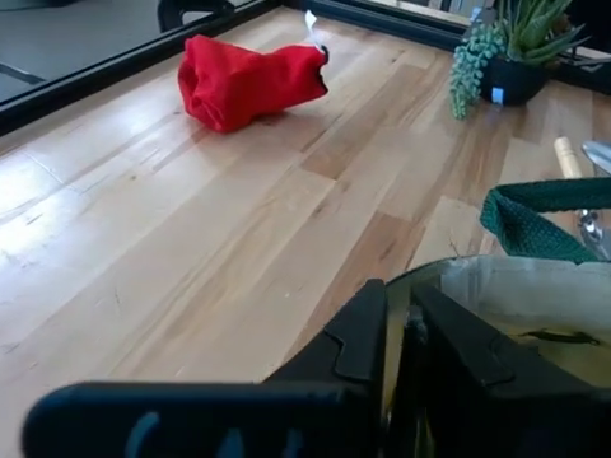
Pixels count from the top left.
Tell me: which way should the gripper move sideways to avoid the red cloth at <241, 83>, left or right? -> right
Toward the red cloth at <241, 83> in the image: is the wooden-handled trowel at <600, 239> moved up or down? -> up
For a robot that picked up the red cloth at <241, 83>, which way would it carry it to reach the wooden-handled trowel, left or right in the frame? -> right
